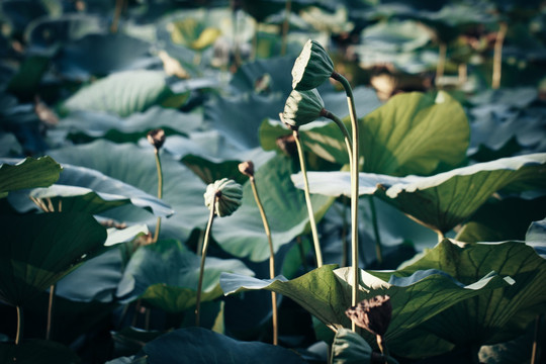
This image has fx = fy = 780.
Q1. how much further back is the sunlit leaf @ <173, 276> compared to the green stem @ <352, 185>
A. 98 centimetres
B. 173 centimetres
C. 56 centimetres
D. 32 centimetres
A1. C. 56 centimetres

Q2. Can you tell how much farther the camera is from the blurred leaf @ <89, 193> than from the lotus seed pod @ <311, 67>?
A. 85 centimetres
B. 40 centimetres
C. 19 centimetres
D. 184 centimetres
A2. B. 40 centimetres

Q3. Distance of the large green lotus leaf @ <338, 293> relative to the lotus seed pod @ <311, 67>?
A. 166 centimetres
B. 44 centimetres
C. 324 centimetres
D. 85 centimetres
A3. B. 44 centimetres

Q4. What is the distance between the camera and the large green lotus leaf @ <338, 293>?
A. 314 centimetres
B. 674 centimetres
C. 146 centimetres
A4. C. 146 centimetres

